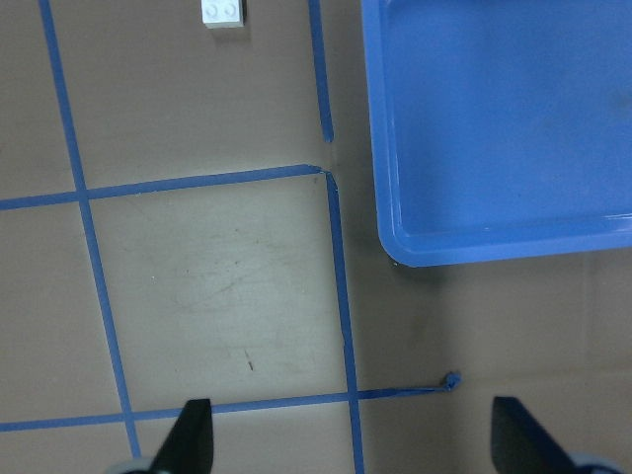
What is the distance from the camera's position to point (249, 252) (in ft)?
1.489

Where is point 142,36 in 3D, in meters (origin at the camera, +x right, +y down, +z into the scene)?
(-0.161, -0.186, 0.418)

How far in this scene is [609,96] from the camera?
0.415 m

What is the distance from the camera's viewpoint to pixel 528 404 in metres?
0.479

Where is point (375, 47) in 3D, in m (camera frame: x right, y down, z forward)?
(0.048, -0.160, 0.384)

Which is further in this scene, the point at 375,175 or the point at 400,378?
the point at 400,378

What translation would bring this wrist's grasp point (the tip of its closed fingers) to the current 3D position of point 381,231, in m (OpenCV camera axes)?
(0.044, -0.064, 0.252)

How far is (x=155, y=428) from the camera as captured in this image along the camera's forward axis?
0.493 m

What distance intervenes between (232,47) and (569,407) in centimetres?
49.3

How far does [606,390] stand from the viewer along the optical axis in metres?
0.474

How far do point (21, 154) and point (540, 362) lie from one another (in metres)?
0.556

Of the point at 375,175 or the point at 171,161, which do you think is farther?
the point at 171,161

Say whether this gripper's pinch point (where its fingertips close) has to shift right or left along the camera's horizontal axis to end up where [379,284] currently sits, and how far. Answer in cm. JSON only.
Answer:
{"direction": "right", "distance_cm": 4.9}

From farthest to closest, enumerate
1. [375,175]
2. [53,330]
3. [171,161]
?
[53,330] > [171,161] > [375,175]

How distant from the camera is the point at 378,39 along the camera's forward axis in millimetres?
383

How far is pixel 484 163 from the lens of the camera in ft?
1.411

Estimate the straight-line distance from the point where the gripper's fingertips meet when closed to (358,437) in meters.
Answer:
0.365

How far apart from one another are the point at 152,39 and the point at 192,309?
0.260 m

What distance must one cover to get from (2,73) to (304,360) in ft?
1.316

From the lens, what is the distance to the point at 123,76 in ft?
1.394

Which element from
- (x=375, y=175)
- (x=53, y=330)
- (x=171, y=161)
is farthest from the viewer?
(x=53, y=330)

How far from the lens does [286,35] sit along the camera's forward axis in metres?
0.415

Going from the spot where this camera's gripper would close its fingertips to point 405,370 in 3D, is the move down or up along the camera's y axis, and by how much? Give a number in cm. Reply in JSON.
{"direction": "down", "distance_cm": 7.9}

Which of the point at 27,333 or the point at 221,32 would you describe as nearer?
the point at 221,32

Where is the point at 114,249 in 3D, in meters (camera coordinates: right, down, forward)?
(-0.204, 0.010, 0.456)

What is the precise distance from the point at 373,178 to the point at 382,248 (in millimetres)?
69
